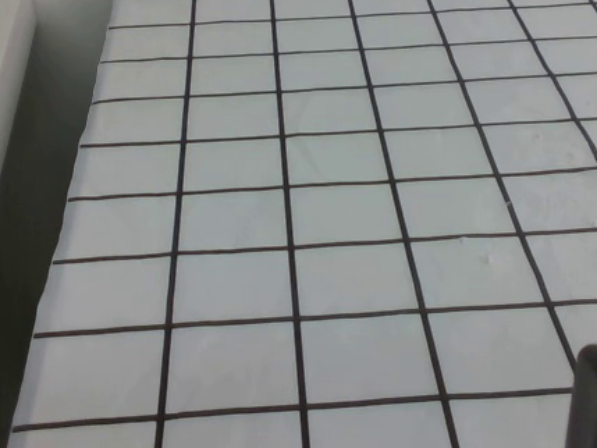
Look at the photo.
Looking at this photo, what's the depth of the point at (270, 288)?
Somewhere near 355mm.
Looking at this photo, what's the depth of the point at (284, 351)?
Somewhere near 329mm.
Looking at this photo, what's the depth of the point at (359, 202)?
Somewhere near 396mm.
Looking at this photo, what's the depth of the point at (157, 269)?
Somewhere near 366mm.
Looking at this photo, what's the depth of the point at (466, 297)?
Somewhere near 348mm.
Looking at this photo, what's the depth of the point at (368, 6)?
Somewhere near 547mm.
